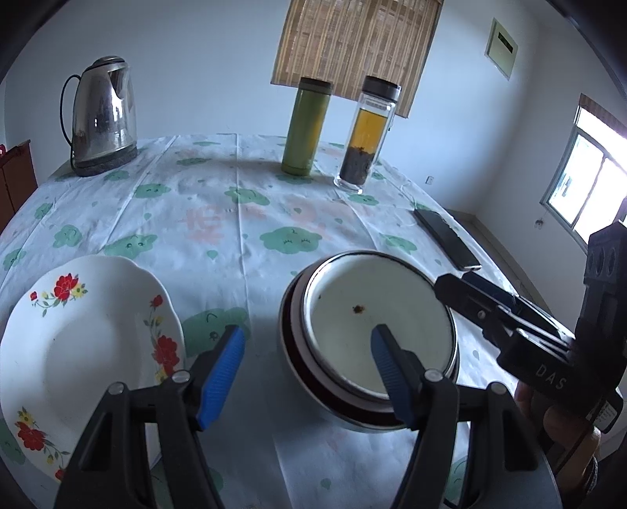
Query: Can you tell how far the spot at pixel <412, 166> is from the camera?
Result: About 2004 mm from the camera.
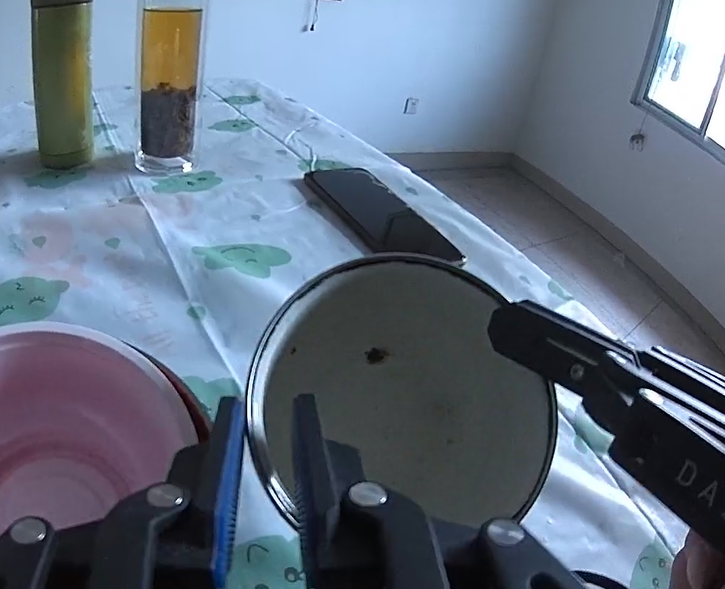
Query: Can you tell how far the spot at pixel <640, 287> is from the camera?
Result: About 2369 mm from the camera.
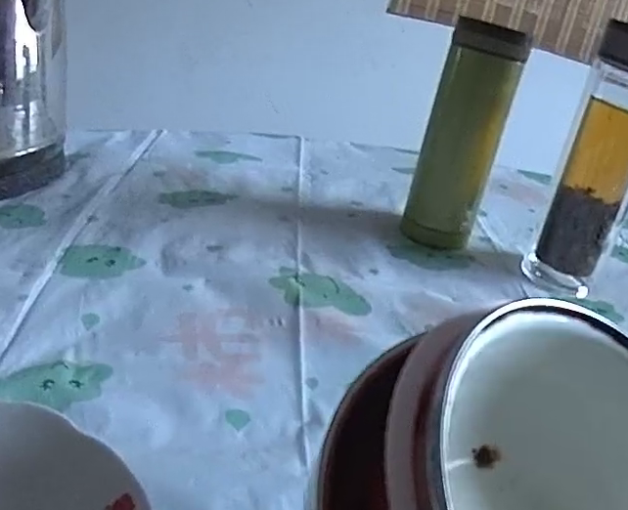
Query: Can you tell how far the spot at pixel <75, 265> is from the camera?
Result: About 386 mm from the camera.
